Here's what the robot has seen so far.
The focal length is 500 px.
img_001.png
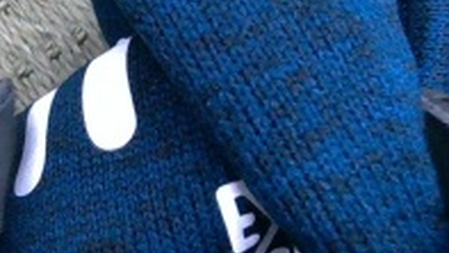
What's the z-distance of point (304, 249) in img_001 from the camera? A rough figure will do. 7cm.
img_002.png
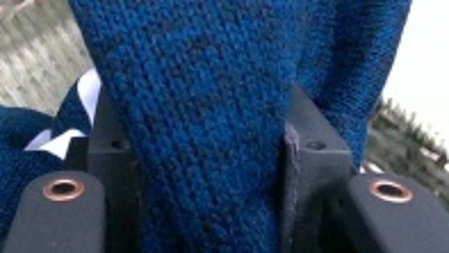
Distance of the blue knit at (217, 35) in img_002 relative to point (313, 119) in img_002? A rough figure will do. 2cm.
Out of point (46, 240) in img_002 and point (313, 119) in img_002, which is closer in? Point (46, 240) in img_002.
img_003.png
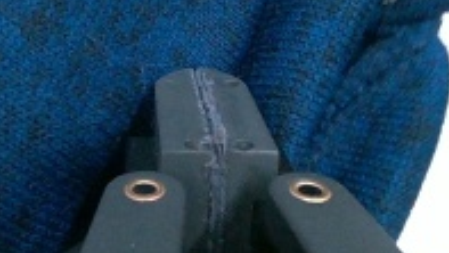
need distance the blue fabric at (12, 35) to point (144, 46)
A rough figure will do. 3cm.
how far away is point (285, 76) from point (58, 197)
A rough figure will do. 6cm.
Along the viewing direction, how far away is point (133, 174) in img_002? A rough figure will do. 8cm.
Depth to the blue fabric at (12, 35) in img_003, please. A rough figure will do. 11cm.
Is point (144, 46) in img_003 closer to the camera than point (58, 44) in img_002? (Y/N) Y.
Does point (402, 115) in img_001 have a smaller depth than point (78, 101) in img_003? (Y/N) Y.
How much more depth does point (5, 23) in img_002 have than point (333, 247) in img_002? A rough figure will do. 26cm.
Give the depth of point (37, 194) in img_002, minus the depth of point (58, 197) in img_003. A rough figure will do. -3cm.
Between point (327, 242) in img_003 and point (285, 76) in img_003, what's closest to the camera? Point (327, 242) in img_003.
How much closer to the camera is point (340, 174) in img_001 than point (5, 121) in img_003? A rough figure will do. 4cm.
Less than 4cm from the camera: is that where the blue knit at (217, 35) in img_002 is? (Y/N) N.
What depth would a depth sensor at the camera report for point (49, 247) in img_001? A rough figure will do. 8cm.
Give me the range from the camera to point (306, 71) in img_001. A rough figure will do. 9cm.
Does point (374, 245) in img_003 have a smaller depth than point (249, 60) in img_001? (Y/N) Y.
